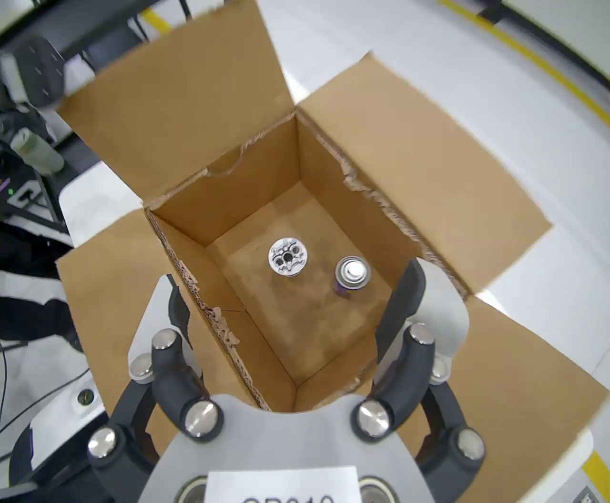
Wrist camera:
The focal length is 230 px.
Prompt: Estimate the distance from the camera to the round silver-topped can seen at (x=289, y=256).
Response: Relative to the camera, the round silver-topped can seen at (x=289, y=256) sits at a depth of 34.9cm.

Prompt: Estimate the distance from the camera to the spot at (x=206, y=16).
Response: The distance from the camera to the spot at (x=206, y=16) is 22.6cm.

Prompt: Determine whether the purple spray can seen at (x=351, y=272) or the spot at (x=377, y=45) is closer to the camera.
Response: Looking at the purple spray can seen at (x=351, y=272) and the spot at (x=377, y=45), what sits nearer the lens is the purple spray can seen at (x=351, y=272).

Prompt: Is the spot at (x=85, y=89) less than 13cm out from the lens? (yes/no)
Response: No

